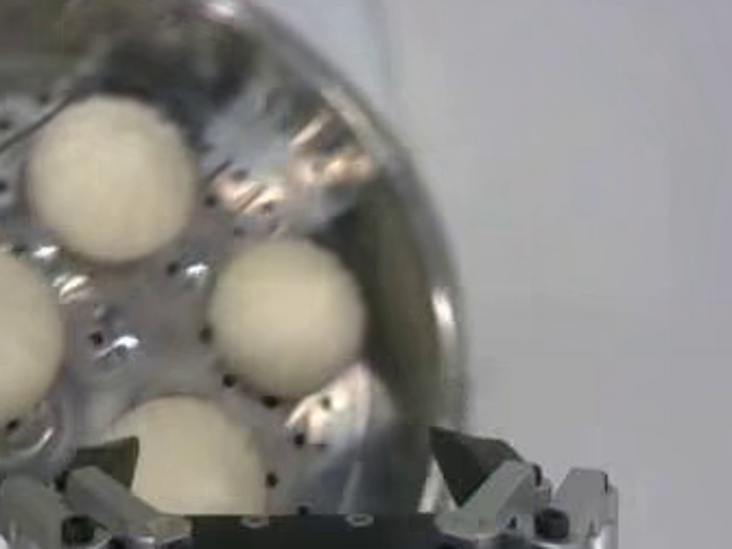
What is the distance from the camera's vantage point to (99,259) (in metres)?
0.30

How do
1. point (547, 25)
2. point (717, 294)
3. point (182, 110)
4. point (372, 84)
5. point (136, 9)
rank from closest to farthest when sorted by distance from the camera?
point (136, 9) < point (182, 110) < point (717, 294) < point (547, 25) < point (372, 84)

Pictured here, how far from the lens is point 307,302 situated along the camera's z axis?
0.33 meters

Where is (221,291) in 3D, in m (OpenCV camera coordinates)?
(-0.066, 0.008, 0.323)

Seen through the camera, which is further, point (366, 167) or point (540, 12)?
point (540, 12)

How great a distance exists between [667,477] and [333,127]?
0.30 m

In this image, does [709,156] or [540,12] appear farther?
[540,12]

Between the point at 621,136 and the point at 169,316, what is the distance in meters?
0.34

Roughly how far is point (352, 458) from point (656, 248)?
10.36 inches

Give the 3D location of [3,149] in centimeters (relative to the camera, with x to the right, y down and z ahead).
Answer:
(-16.6, -5.7, 31.0)

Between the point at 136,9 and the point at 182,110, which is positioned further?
the point at 182,110

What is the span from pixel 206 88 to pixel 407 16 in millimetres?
390

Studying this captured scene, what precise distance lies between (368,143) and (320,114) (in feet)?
0.09

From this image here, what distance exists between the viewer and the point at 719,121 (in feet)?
1.52

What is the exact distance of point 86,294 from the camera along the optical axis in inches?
12.12

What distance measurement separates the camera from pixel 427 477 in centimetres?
31.7

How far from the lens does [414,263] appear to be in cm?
34.9

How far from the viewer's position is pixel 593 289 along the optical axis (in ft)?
1.72

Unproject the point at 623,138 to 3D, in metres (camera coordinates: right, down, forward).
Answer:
(0.169, -0.091, 0.513)

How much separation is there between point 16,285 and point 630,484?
15.90 inches

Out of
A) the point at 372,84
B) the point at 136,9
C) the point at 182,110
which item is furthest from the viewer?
the point at 372,84

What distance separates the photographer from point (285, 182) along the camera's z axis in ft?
1.18

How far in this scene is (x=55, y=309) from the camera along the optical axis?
263 mm
